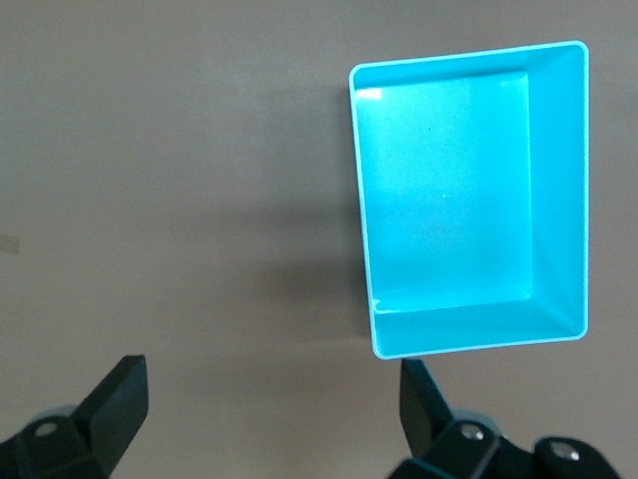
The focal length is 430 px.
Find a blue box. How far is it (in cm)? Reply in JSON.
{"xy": [473, 139], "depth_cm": 54.7}
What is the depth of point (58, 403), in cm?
60.5
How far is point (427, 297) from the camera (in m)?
0.578
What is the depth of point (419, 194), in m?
0.558
